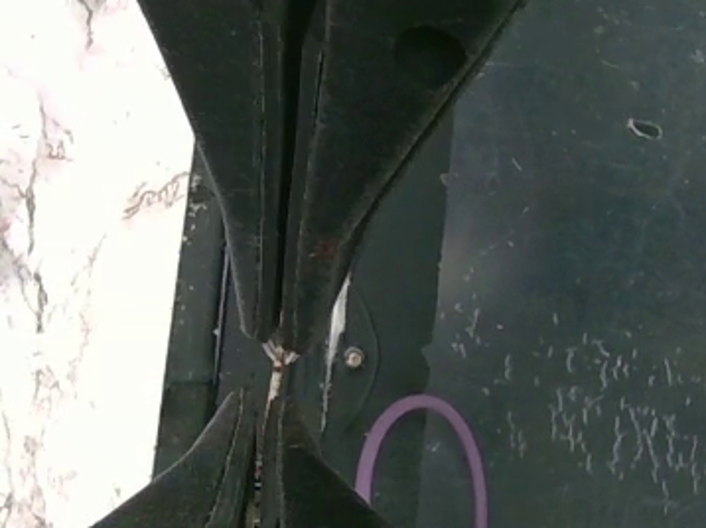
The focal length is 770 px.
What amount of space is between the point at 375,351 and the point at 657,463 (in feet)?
0.691

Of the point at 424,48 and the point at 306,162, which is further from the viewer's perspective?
the point at 306,162

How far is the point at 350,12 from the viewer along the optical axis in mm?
81

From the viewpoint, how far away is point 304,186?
0.110 m

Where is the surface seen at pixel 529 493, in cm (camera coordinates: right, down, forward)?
(10.8, 14.1, 47.3)

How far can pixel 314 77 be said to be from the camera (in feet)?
0.314

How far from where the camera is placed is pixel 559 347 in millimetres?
486

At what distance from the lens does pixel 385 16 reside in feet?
0.263

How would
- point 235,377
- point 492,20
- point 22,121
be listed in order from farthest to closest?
point 235,377 → point 22,121 → point 492,20

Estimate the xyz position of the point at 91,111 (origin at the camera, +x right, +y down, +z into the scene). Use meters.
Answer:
(-0.137, -0.080, 0.400)

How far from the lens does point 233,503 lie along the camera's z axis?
0.090 meters

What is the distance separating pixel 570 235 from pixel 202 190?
230mm

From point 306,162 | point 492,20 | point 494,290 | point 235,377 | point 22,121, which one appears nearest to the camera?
point 492,20

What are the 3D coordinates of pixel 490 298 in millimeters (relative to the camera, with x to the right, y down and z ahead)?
(82, 21, 470)

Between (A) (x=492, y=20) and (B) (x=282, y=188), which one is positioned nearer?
(A) (x=492, y=20)

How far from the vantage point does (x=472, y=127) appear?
1.552 ft

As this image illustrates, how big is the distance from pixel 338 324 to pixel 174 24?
35.3 cm

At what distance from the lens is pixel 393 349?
44.7 centimetres

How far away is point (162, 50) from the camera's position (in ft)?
0.309

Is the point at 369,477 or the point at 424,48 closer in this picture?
the point at 424,48

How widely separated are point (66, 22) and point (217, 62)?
1.142 ft

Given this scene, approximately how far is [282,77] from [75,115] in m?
0.338

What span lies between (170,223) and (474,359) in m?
0.195
